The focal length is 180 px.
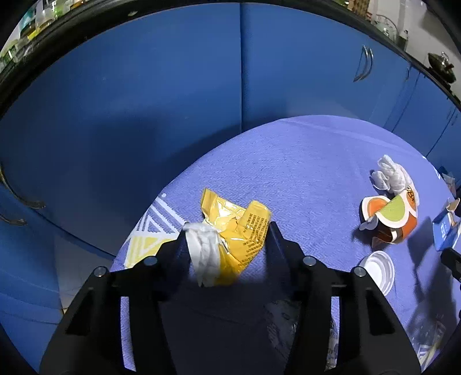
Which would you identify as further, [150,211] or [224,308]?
[150,211]

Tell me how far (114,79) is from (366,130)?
30.3 cm

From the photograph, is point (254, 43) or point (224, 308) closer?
point (224, 308)

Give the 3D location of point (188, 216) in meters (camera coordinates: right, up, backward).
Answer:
(-0.032, -0.024, -0.129)

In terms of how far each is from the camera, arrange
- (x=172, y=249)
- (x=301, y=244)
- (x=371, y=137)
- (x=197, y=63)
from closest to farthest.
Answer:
(x=172, y=249) → (x=301, y=244) → (x=197, y=63) → (x=371, y=137)

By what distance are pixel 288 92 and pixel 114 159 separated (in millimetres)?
250

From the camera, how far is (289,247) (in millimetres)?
87

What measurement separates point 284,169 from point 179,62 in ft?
0.451

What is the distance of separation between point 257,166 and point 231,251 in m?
0.078

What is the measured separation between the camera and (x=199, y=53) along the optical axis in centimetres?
13.2

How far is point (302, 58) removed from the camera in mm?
190

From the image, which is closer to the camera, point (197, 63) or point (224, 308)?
point (224, 308)

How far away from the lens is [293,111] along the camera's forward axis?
10.59 inches

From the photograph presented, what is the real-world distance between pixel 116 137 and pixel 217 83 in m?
0.119

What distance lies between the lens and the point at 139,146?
0.568 feet

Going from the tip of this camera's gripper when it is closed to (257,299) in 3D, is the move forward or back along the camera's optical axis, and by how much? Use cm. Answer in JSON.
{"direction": "back", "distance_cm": 3.4}

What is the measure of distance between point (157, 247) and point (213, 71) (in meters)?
0.169

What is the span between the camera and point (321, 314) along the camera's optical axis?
44 mm

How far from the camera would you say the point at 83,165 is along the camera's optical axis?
0.143 m

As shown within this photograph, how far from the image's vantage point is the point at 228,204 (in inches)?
5.08

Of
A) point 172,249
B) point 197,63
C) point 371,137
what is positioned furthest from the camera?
point 371,137

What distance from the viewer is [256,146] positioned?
0.545ft

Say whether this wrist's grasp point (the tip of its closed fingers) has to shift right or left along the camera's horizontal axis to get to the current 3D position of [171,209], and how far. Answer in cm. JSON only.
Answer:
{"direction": "left", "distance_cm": 4.6}

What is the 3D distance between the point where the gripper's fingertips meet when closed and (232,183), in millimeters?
38

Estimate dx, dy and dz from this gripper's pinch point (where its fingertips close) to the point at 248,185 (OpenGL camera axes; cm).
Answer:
(1.5, 3.4, -1.1)

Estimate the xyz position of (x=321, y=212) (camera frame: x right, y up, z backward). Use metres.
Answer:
(0.072, -0.021, -0.126)

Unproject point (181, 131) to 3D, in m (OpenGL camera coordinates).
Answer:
(-0.056, 0.061, -0.193)
